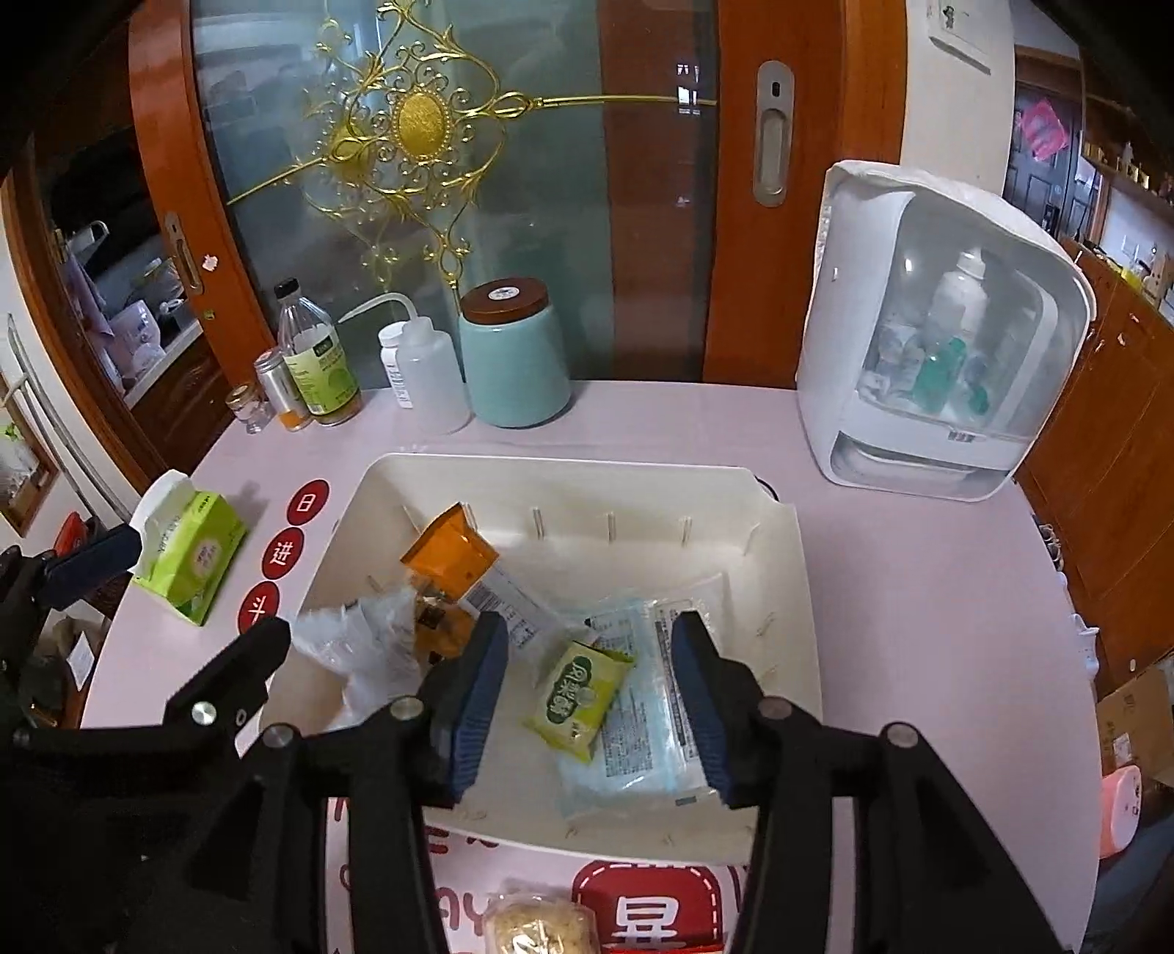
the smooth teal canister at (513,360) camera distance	40.9 centimetres.
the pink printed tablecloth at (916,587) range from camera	31.8 centimetres.
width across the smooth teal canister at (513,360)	10.4 centimetres.
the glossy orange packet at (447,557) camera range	27.4 centimetres.
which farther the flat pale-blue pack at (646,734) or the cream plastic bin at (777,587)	The cream plastic bin.
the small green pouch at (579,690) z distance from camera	25.4 centimetres.
